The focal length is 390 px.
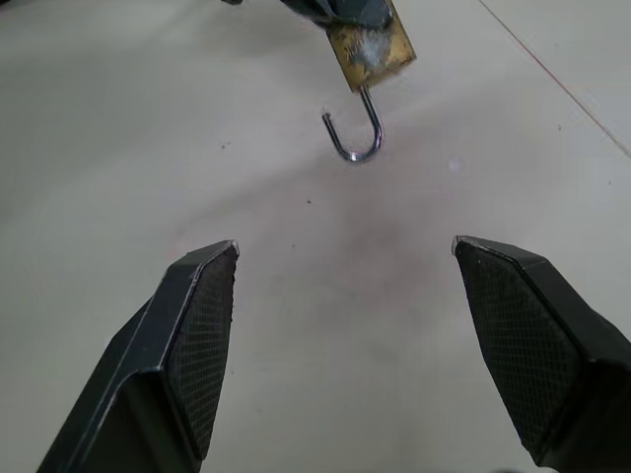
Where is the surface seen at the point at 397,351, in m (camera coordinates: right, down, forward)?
(0.031, 0.041, 0.140)

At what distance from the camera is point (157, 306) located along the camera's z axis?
0.067 meters

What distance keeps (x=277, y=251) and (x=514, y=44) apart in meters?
0.216

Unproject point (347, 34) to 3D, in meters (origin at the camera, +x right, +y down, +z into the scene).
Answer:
(0.013, -0.073, 0.139)

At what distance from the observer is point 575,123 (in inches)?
9.00

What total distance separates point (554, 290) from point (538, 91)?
221mm

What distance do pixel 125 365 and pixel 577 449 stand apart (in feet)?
0.238

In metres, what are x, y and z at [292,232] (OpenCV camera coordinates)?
(-0.009, -0.002, 0.185)

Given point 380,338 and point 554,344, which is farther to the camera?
point 380,338

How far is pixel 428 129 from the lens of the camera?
0.213 m

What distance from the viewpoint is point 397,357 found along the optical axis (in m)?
0.138

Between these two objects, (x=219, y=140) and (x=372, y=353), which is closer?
(x=372, y=353)

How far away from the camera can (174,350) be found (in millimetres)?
60

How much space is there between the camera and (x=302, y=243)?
0.181 metres

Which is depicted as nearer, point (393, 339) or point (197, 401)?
point (197, 401)

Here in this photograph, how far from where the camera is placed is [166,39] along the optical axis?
238 mm

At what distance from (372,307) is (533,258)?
3.54 inches

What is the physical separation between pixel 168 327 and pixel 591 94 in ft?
0.934

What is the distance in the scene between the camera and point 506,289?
76 mm

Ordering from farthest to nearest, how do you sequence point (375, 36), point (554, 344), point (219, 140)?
point (219, 140), point (375, 36), point (554, 344)

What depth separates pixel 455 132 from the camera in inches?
8.48

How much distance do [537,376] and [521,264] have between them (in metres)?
0.020

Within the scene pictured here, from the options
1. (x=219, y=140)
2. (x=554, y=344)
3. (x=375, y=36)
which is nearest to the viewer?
(x=554, y=344)
